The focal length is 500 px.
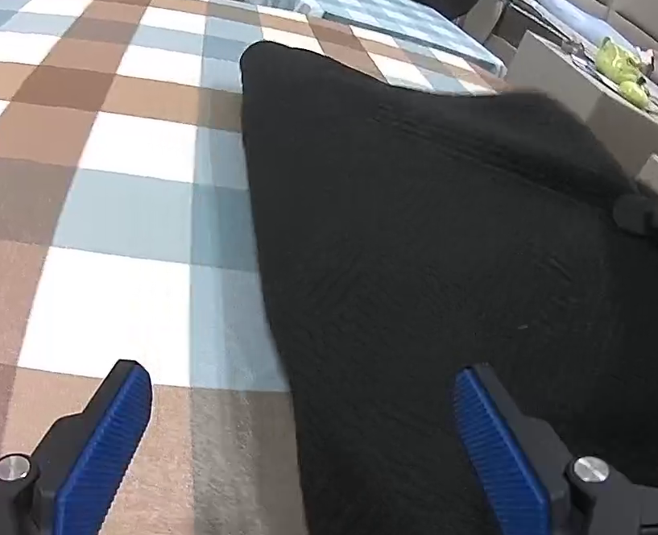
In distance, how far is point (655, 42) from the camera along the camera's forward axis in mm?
3090

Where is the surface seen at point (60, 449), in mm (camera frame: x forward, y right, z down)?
(77, -48, 34)

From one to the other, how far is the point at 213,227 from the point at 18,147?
0.436ft

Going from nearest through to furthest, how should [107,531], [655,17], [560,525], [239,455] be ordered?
[560,525] < [107,531] < [239,455] < [655,17]

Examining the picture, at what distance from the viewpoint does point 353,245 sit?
0.834ft

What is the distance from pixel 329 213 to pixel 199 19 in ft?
1.25

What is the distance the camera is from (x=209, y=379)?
0.19 metres

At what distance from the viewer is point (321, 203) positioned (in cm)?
27.0

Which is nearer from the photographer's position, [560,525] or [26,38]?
[560,525]

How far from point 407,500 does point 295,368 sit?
2.80 inches

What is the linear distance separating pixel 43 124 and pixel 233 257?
0.531ft

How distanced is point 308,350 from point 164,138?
17.9 cm

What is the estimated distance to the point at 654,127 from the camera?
88.7cm

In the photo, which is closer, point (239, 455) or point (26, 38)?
point (239, 455)

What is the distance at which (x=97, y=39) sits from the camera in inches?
15.21

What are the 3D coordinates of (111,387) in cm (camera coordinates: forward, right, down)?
(9.9, -4.7, 2.7)

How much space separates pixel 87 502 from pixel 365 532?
114 mm

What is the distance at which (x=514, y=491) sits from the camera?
81mm

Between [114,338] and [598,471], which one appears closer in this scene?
[598,471]

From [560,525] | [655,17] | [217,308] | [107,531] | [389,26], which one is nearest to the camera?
[560,525]

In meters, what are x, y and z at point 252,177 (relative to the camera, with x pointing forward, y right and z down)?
(0.284, -0.045, -0.052)

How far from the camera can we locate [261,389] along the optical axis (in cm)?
19.6

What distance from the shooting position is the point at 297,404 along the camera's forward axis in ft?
0.62
